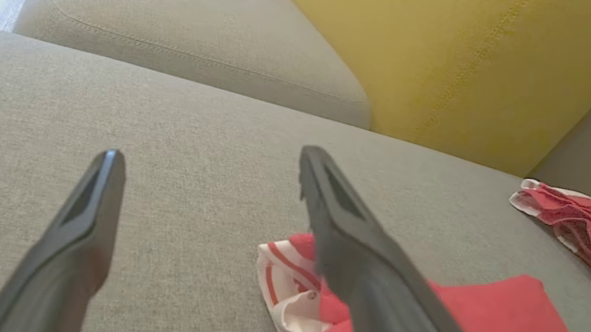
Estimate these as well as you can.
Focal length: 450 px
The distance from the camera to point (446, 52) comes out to 727 mm.
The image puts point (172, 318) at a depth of 209 mm.
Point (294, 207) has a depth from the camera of 319 mm.
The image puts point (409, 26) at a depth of 795 mm.
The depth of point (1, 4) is 1083 mm.
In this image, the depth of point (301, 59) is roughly 711 mm.
